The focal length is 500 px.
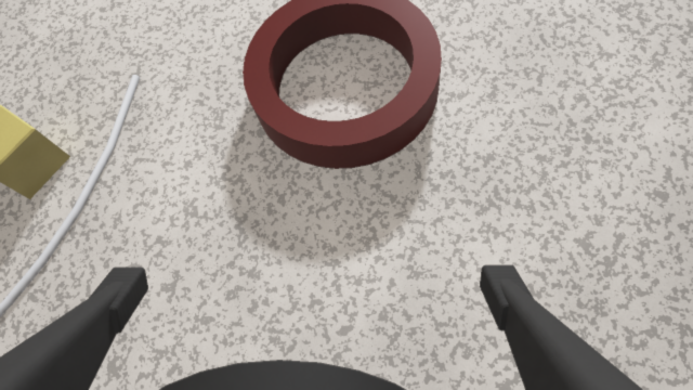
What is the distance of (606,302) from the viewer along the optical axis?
21.9cm

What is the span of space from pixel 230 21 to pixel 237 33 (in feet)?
0.04

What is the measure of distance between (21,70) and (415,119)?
25.3 centimetres

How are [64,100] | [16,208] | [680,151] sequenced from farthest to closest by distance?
[64,100] → [16,208] → [680,151]

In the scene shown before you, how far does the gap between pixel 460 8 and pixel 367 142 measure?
0.12m

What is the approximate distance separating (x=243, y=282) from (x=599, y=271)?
0.17 meters

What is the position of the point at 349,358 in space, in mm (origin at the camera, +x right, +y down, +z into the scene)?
(1, 72, 222)

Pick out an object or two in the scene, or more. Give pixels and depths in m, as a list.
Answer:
- cube (26, 155): 0.260 m

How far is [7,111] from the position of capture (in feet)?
0.86

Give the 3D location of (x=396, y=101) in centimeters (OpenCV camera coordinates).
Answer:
(2.5, -4.6, 24.6)

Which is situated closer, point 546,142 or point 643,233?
point 643,233

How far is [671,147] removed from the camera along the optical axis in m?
0.24

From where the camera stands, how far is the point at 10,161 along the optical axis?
0.833 ft

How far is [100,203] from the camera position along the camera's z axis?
0.27m

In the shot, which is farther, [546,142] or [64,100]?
[64,100]

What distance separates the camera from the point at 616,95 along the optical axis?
26.0cm

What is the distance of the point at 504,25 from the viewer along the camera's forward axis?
0.29 metres

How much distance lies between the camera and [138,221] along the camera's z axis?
262mm
